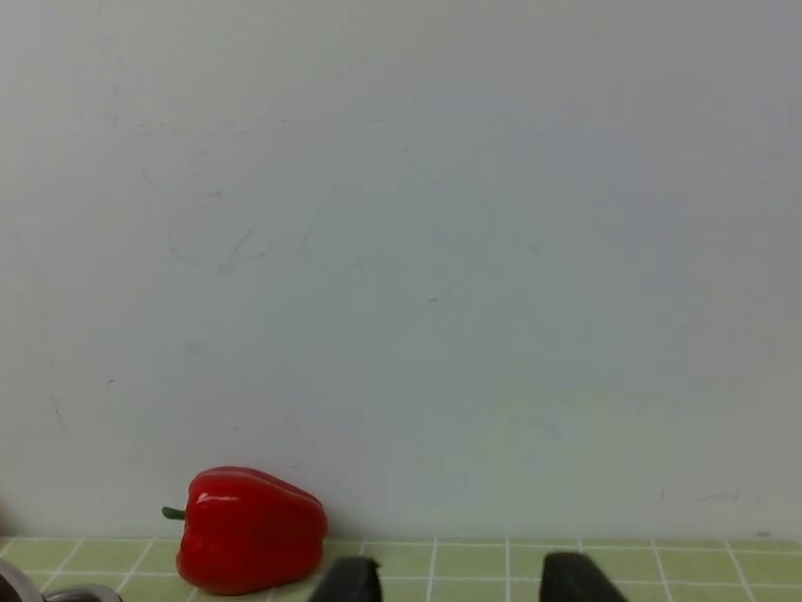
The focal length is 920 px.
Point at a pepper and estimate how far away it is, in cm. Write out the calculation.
Pixel: (256, 522)
Edges: (180, 543), (323, 507)
Apparent span = sqrt((323 - 180)^2 + (543 - 507)^2) = 147 px
Physical span: about 9.0 cm
Distance from the camera = focal length * physical span / apparent span = 920 * 9.0 / 147 = 56.3 cm
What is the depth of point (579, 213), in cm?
54.7
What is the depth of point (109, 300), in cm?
58.7
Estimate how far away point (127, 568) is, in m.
0.602
